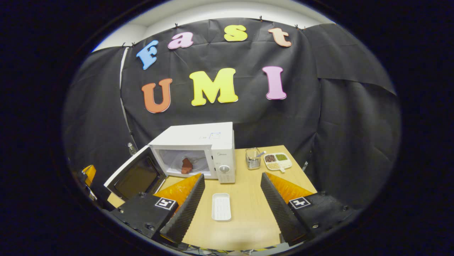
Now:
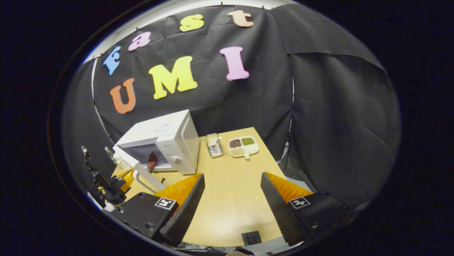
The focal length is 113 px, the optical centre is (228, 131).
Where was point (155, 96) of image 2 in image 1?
[193, 103]
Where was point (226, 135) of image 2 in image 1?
[260, 150]
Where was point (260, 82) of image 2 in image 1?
[293, 104]
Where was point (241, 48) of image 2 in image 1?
[281, 69]
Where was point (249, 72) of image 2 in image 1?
[286, 93]
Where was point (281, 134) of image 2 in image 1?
[304, 153]
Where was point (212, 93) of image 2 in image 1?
[251, 109]
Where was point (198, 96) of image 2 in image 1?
[237, 110]
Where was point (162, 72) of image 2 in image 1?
[204, 80]
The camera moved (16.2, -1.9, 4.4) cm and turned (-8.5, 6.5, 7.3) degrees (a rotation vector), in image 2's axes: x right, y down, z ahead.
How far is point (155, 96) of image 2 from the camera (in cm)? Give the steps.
In image 1: (193, 103)
Lens distortion: too large to triangulate
Depth by eye ≈ 69.9 cm
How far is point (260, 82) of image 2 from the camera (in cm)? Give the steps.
In image 1: (293, 104)
Lens distortion: too large to triangulate
Depth by eye ≈ 73.8 cm
